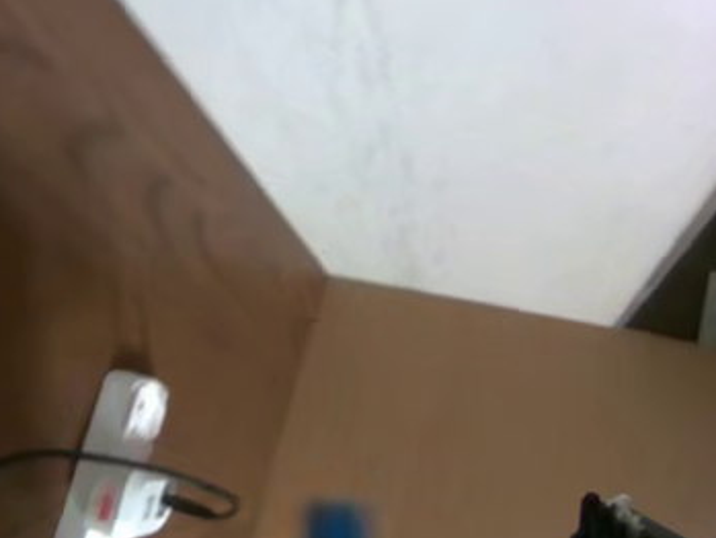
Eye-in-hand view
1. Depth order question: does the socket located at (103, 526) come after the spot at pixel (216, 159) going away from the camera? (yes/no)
No.
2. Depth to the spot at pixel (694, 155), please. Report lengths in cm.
42.5 centimetres.
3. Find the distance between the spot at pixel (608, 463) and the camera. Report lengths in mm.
770 millimetres.
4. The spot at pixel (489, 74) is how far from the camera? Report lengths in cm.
39.1 centimetres.
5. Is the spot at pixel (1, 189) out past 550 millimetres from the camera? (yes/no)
No.
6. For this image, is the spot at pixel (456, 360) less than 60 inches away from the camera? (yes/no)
Yes.
